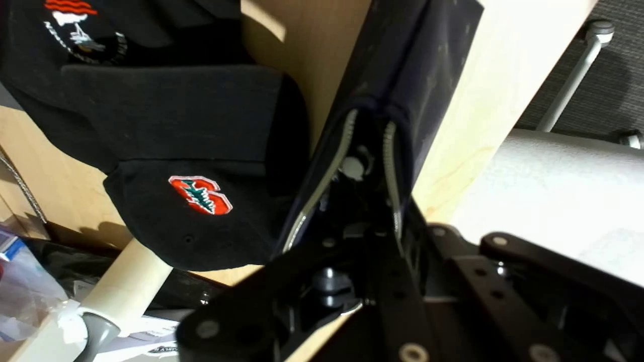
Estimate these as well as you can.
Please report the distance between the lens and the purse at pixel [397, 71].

0.137 meters

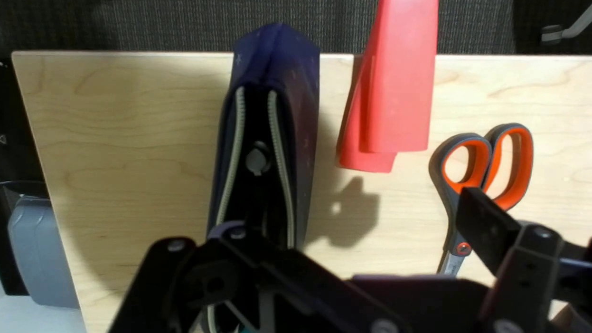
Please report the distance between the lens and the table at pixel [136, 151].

0.271 meters

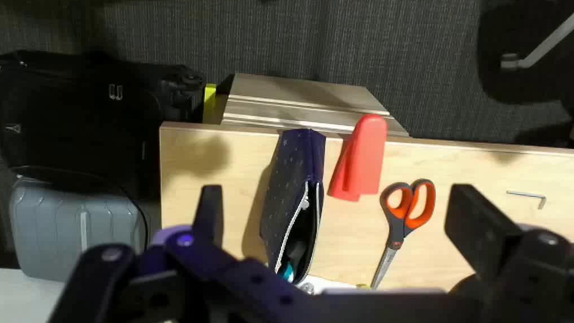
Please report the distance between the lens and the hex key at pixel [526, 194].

0.603 meters

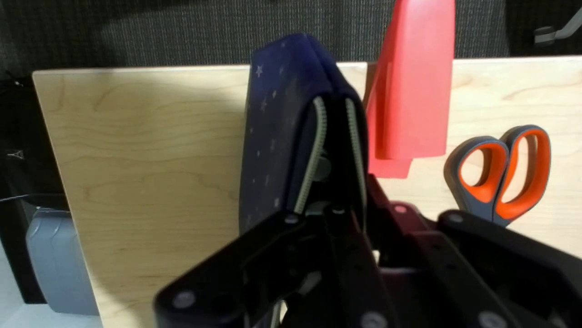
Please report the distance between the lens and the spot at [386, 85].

0.222 meters

